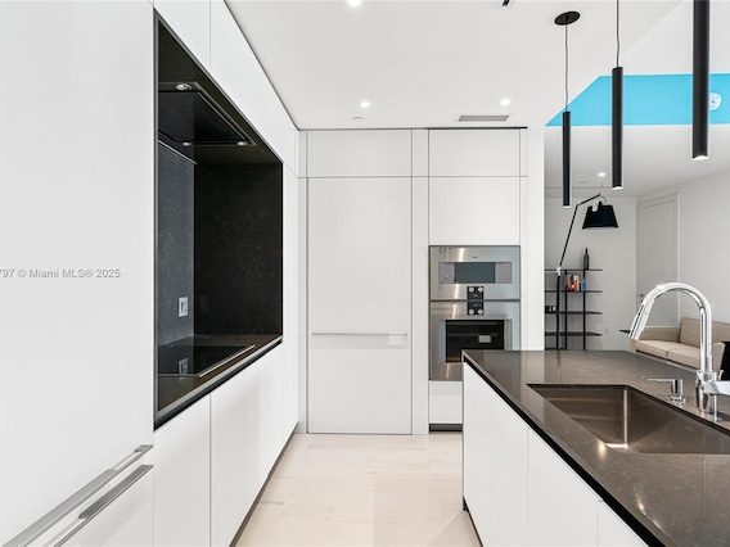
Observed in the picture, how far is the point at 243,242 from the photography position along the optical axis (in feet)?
10.2

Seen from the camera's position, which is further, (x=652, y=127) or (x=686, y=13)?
(x=652, y=127)

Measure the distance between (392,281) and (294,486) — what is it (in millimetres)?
1680

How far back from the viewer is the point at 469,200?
374cm

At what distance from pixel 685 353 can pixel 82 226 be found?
602cm

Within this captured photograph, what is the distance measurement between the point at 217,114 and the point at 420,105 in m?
1.60

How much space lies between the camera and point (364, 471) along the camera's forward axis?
10.0ft

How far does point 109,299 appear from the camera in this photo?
1.06 meters

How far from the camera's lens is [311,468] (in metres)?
3.11

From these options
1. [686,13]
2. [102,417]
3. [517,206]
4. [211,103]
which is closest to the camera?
[102,417]

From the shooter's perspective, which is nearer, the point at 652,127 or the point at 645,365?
the point at 645,365

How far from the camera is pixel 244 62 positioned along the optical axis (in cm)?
224

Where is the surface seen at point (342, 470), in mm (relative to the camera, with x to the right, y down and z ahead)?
(-150, 1318, 3073)

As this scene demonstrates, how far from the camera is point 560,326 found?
7.07 m

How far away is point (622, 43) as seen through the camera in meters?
2.35

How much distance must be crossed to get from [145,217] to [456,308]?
9.53 ft

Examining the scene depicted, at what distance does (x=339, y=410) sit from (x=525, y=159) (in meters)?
2.54

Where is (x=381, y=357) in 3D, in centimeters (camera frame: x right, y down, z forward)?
(13, 69, 378)

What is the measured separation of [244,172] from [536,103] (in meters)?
2.07

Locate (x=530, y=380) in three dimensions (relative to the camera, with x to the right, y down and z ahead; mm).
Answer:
(652, 423, 1812)

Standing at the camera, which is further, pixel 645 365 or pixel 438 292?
pixel 438 292

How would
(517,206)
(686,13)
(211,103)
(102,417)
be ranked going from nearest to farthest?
(102,417) → (211,103) → (686,13) → (517,206)

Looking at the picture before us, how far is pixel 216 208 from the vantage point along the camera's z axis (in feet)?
10.1
